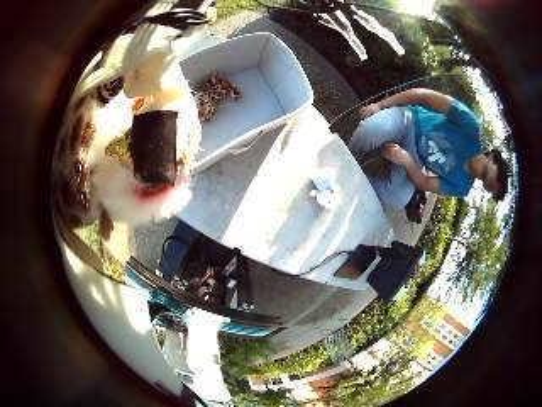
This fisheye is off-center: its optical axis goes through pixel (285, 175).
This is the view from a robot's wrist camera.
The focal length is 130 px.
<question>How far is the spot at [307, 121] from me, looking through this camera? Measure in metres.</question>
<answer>0.414 metres</answer>
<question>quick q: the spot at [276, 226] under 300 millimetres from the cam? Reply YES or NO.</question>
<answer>NO</answer>
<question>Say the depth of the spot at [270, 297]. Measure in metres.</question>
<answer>1.191 metres</answer>
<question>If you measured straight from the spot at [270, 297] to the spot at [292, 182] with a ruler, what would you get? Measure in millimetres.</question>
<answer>1505 millimetres</answer>
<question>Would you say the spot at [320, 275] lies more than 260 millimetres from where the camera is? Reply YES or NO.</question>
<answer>YES</answer>
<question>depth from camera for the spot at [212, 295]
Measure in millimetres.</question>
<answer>453 millimetres</answer>
